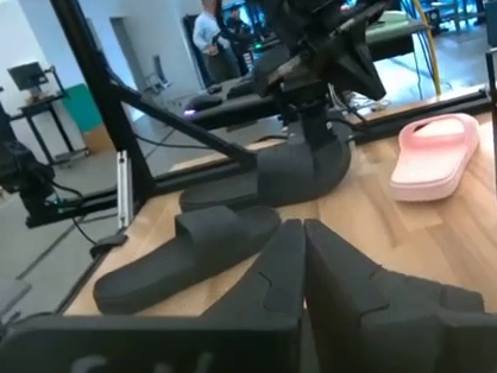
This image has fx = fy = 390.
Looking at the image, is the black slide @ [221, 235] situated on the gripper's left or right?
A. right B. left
B
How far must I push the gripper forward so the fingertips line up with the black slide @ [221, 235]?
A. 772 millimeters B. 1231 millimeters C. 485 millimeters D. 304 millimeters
D
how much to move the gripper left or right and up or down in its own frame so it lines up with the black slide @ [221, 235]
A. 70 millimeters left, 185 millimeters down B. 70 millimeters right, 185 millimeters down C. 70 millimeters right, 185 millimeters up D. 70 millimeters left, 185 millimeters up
A
